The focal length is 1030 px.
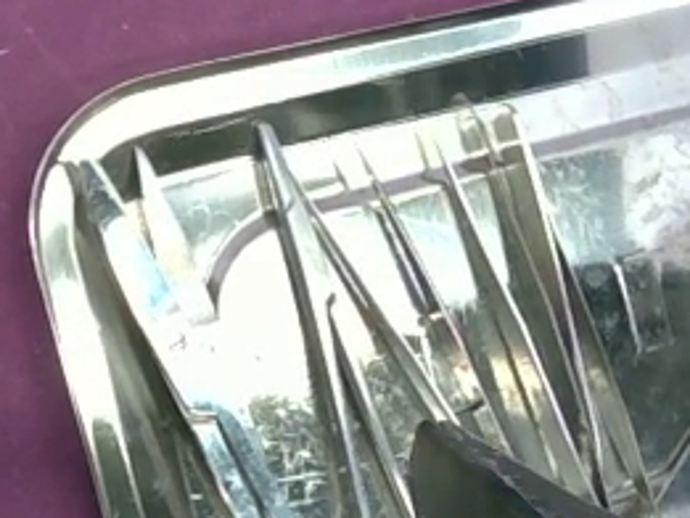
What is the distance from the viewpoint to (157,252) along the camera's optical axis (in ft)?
0.762

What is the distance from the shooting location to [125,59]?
0.234 m

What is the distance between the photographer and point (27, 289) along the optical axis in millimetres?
221

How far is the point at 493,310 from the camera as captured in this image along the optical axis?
0.874ft

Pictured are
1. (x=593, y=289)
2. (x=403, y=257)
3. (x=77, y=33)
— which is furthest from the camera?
(x=593, y=289)

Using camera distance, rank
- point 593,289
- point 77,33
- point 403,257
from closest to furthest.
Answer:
point 77,33, point 403,257, point 593,289

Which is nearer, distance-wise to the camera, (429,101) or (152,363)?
(152,363)

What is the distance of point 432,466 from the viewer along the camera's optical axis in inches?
5.62

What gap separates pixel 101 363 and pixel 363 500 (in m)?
0.071

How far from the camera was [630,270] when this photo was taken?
0.284m

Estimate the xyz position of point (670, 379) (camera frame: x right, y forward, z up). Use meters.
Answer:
(0.083, 0.286, -0.032)

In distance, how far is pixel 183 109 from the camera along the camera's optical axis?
237 millimetres

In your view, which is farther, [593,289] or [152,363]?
[593,289]

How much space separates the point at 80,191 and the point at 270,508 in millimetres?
85

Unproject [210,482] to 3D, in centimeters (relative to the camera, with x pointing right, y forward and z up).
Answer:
(-3.1, 23.3, -5.1)

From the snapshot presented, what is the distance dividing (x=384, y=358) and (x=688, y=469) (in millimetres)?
91

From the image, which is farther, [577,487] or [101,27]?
[577,487]

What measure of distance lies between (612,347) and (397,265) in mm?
64

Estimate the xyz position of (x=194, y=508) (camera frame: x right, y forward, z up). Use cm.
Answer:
(-3.4, 23.0, -5.7)

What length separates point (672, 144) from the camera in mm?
292

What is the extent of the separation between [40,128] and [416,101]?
9.3 centimetres

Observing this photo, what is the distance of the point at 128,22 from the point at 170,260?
56mm

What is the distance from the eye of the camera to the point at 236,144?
0.242 metres
